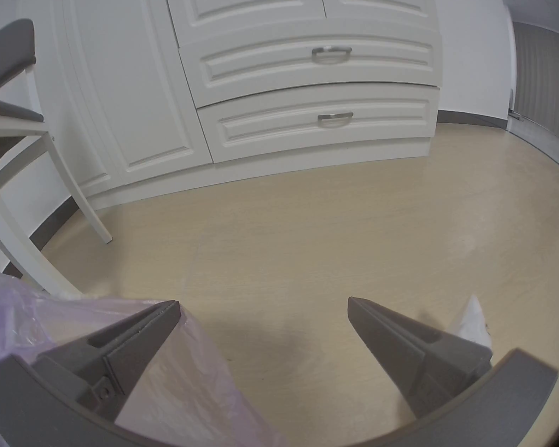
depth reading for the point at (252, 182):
23 inches
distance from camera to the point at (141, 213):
22 inches
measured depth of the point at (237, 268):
13 inches
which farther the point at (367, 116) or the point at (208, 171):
the point at (208, 171)
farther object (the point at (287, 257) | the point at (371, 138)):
the point at (371, 138)
